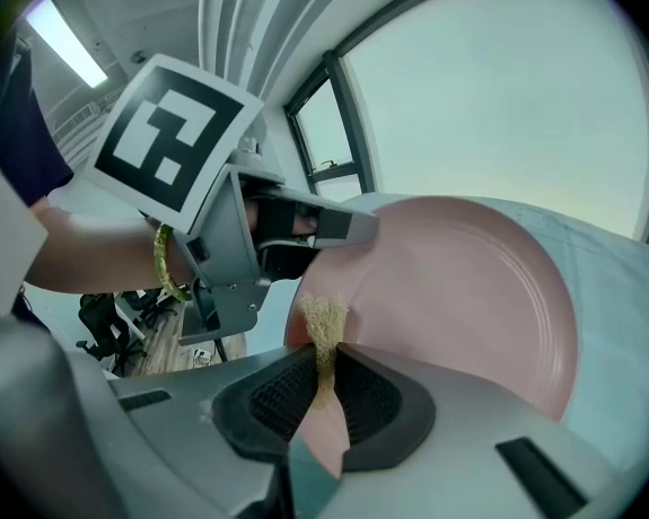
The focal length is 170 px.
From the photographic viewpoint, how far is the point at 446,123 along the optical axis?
1.998 ft

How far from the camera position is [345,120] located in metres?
1.022

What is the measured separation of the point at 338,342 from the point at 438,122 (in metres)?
1.099

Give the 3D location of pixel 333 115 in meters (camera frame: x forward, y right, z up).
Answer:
(1.169, 0.072, 1.200)

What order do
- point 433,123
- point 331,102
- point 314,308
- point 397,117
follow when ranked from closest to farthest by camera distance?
1. point 314,308
2. point 433,123
3. point 397,117
4. point 331,102

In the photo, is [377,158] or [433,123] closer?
[433,123]

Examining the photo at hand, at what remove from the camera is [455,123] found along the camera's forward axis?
57.3cm

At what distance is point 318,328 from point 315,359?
0.065 feet

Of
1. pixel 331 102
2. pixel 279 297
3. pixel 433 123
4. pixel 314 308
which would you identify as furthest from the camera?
pixel 331 102

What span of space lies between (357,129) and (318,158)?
728 millimetres

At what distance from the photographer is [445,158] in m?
0.721

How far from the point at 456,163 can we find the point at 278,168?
1787 mm

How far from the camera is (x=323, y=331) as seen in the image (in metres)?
0.104

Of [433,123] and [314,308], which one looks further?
[433,123]

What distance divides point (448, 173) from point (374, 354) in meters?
1.068

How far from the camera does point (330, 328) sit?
10.5 centimetres

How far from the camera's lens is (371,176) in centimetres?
120.1

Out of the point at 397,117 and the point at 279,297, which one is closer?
the point at 279,297

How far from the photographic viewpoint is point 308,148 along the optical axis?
5.658 ft

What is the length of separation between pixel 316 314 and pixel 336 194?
1.774 m

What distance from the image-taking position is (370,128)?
39.73 inches

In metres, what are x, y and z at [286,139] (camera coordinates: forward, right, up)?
(1.689, -0.441, 1.374)

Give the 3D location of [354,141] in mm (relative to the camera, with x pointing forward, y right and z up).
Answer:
(1076, 218, 853)
